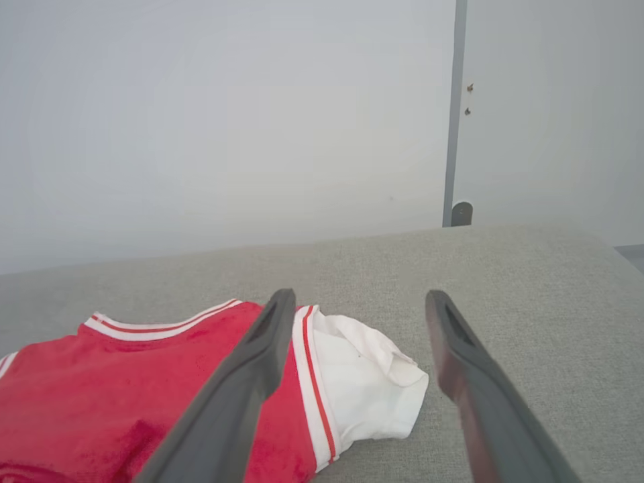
Prompt: Of pixel column 597, row 174 and pixel column 48, row 337, which is a longer way from the camera?
Response: pixel column 597, row 174

Prompt: Does pixel column 117, row 98 lie farther from the camera than pixel column 365, row 435? True or false?
Response: true

Prompt: What's the distance between pixel column 30, row 114 and pixel column 410, row 369?
Response: 685 millimetres

Prompt: Say the depth of pixel column 410, row 369.
Response: 248 millimetres

Prompt: From where this photo was taken, how far away is pixel column 208, row 284?
Response: 407 millimetres

